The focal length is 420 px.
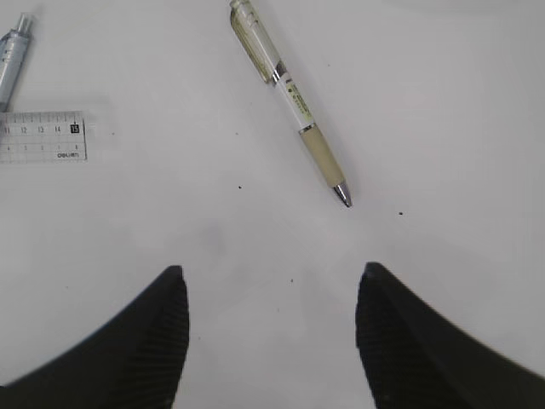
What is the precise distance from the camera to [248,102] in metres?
0.252

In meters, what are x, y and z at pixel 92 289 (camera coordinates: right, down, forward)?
(-0.116, 0.064, 0.269)

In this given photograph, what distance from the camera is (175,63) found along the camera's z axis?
9.83 inches

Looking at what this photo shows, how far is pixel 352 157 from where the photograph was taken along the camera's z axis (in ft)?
0.840

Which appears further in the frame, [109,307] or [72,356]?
[109,307]

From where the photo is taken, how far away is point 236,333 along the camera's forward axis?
271 mm

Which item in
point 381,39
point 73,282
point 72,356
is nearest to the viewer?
point 72,356

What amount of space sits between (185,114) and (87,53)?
67 millimetres

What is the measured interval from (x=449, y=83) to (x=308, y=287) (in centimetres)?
15.1

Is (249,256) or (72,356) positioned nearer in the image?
(72,356)

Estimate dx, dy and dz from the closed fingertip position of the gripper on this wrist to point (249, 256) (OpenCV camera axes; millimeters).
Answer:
(-15, 17, 143)

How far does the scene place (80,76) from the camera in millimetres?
251

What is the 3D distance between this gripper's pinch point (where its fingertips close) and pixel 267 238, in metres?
0.142

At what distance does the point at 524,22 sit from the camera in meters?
0.245

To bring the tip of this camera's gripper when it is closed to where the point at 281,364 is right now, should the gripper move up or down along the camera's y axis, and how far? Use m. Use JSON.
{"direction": "down", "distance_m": 0.089}

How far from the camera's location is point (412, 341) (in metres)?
0.080

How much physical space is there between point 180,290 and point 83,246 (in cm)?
18.5

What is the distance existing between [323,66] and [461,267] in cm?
15.1

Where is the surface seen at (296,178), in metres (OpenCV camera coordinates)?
(0.014, -0.006, 0.258)

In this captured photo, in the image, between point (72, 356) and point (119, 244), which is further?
point (119, 244)

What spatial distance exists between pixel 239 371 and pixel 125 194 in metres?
0.135

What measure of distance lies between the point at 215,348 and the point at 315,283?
0.256 ft

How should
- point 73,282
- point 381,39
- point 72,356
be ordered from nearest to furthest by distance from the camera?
point 72,356
point 381,39
point 73,282

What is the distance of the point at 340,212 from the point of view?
10.24 inches

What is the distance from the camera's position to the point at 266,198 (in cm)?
26.0

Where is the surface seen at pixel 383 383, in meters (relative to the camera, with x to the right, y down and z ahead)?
(0.025, 0.045, 0.098)

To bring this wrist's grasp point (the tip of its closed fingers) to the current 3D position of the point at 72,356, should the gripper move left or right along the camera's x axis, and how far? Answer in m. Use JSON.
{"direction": "left", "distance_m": 0.035}
